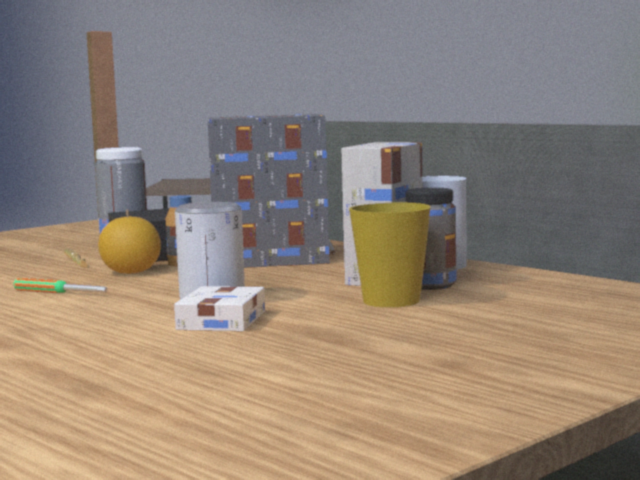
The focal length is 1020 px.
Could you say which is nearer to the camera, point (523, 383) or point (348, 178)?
point (523, 383)

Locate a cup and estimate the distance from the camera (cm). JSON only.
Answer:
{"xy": [390, 251], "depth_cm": 107.8}

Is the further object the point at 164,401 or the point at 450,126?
the point at 450,126

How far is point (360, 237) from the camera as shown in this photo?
3.580ft

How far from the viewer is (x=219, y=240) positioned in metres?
1.109

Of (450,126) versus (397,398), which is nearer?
(397,398)

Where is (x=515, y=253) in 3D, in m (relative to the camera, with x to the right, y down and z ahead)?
(0.322, 0.022, 1.675)

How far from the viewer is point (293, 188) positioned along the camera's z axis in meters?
1.348

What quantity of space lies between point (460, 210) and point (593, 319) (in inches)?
12.47

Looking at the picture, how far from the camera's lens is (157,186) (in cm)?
257.6

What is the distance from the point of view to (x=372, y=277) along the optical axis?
109.4 centimetres

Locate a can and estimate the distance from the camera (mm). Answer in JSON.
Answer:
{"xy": [209, 246], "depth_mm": 1107}

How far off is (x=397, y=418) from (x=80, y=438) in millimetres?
226

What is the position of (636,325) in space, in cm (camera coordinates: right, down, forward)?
(30.8, 8.3, 98.8)

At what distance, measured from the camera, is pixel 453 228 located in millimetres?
1177

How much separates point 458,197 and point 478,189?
436mm

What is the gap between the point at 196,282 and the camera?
3.660 ft

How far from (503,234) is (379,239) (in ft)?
2.159

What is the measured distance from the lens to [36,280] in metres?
1.232
